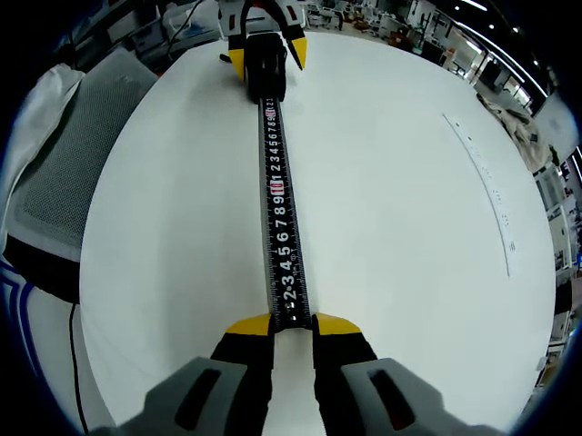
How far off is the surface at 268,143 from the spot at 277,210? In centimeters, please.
6.9 centimeters
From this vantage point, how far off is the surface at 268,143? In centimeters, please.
16.6 centimeters
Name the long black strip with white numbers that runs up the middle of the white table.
Tape measure blade
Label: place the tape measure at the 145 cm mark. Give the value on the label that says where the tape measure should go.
The label says the tape measure should go at the 145 cm mark.
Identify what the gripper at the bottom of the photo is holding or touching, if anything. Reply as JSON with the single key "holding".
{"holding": "end of a black tape measure"}
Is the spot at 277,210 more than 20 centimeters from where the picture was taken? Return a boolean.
false
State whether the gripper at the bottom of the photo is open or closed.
The gripper is mostly closed, with its yellow-marked fingertips pinched around something thin.
